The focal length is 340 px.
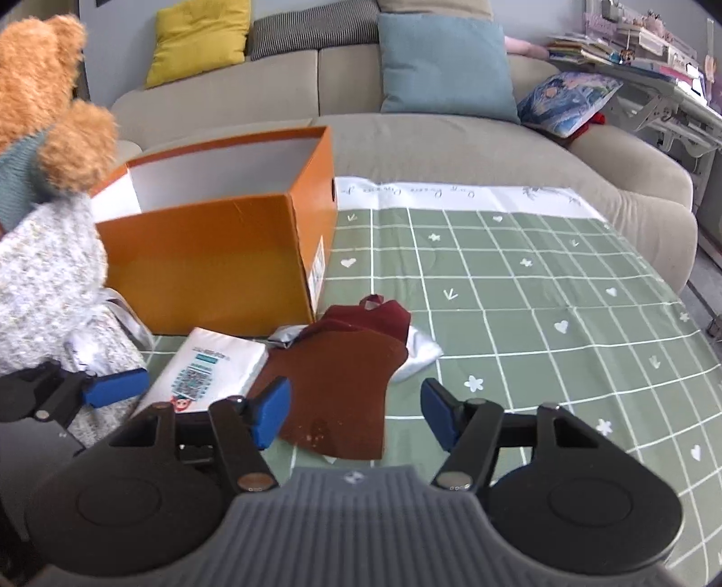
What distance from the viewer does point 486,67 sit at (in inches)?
32.23

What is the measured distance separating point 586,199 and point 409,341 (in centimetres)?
56.0

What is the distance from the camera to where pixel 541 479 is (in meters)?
0.06

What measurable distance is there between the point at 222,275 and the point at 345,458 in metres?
0.14

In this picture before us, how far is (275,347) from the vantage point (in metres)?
0.25

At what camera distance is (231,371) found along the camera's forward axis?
0.698 ft

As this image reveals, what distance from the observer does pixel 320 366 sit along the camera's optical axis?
20.9 centimetres

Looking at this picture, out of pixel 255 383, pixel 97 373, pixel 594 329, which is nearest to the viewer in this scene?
pixel 97 373

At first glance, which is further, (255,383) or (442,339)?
(442,339)

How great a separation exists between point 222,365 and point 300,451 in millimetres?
79

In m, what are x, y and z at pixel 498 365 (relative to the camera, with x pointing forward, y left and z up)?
(0.228, -0.103, -0.045)

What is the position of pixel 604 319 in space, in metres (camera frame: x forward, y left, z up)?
(0.253, -0.231, -0.014)

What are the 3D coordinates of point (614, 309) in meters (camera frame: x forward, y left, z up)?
(0.262, -0.253, -0.005)

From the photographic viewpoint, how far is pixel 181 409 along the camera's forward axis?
0.626 ft

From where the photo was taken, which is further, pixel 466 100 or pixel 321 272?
pixel 466 100

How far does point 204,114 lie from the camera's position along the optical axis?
3.293ft

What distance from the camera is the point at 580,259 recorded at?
12.82 inches

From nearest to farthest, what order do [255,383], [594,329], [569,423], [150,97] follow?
[569,423] → [255,383] → [594,329] → [150,97]

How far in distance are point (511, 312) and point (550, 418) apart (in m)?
0.20

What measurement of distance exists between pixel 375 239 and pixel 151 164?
31.2 centimetres

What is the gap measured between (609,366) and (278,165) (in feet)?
1.30

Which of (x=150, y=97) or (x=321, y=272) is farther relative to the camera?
(x=150, y=97)

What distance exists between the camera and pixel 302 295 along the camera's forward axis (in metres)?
0.23
